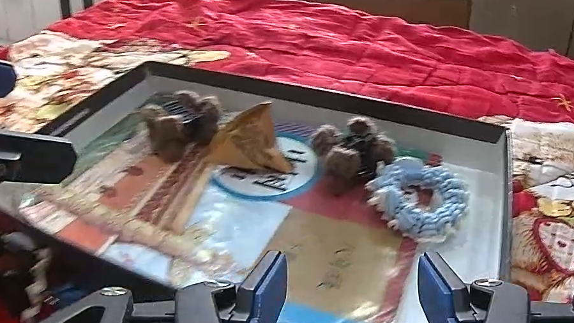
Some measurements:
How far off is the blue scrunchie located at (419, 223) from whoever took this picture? 27.7 cm
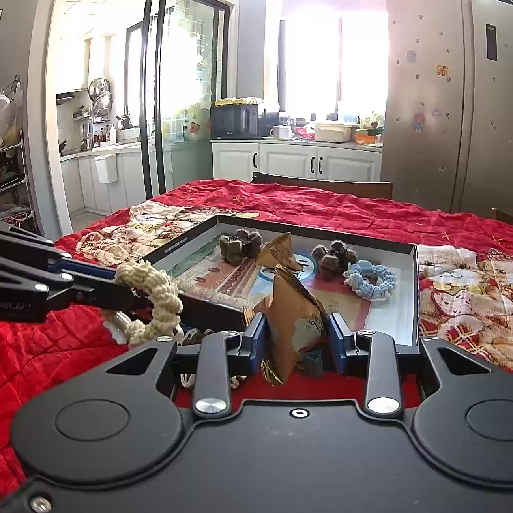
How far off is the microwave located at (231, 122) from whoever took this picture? 209.4 cm
